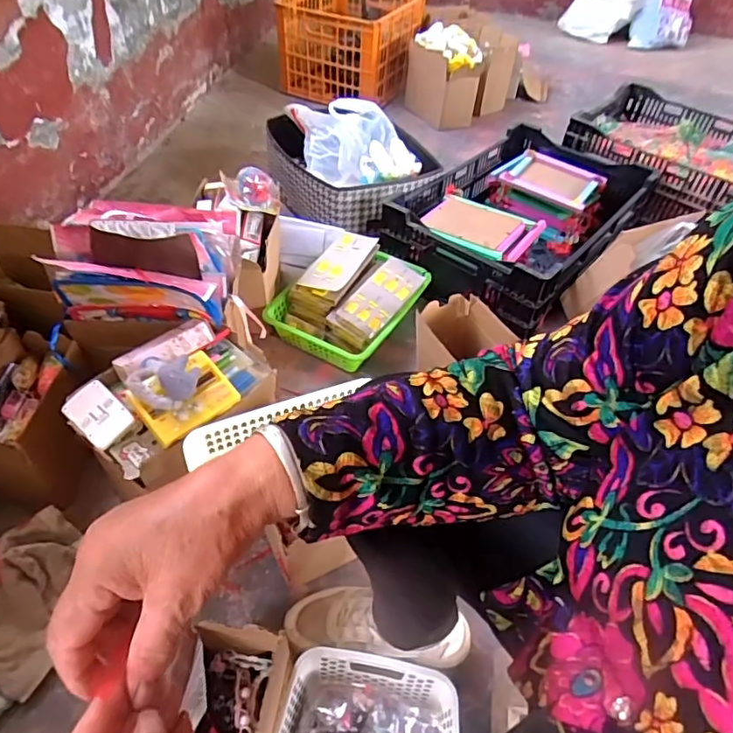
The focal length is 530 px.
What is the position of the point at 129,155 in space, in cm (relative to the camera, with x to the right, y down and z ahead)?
(-70.5, -62.9, 158.7)

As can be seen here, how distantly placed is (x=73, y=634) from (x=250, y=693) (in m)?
0.448

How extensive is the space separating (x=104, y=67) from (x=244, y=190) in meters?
0.781

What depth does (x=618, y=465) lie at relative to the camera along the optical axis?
27.8cm

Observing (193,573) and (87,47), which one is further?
(87,47)

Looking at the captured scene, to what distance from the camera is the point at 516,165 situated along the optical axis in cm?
140.0

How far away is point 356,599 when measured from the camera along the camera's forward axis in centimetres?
70.5

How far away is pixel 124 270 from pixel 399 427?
22.22 inches

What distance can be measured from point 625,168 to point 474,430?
1.339 metres

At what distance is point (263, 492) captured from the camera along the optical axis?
0.896 feet

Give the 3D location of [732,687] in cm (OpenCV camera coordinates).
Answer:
(12.8, 11.2, 18.5)

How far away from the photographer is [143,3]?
157.6 cm

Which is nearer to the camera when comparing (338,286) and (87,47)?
(338,286)

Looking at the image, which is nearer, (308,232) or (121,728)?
(121,728)

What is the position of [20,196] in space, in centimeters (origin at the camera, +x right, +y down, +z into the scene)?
(-76.7, -37.7, 118.1)

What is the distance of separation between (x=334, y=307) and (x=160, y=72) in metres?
1.231

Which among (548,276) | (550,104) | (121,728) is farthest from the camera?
(550,104)

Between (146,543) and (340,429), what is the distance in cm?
11.2

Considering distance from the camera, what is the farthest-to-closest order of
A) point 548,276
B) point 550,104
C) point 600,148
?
point 550,104, point 600,148, point 548,276

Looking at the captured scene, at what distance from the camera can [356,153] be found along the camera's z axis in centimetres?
136.4

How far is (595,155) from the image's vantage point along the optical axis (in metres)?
1.410

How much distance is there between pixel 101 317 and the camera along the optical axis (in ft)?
2.586

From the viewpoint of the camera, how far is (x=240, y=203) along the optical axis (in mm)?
1012
